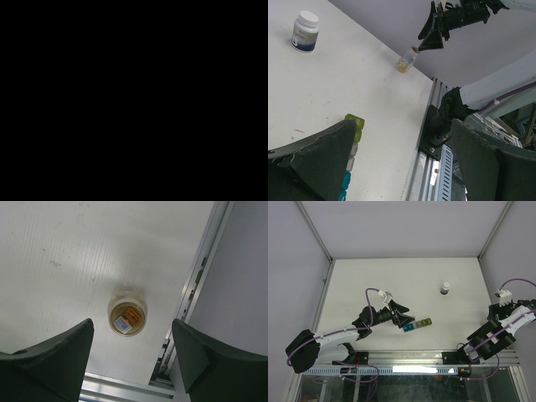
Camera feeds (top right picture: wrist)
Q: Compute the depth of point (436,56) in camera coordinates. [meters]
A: 0.693 m.
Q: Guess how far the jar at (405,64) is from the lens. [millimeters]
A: 585 mm.
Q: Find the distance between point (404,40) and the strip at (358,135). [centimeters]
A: 49.1 cm.
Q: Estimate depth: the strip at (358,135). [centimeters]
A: 32.8 cm.
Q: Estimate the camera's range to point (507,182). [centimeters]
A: 6.6 cm.
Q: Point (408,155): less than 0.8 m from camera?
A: Yep.
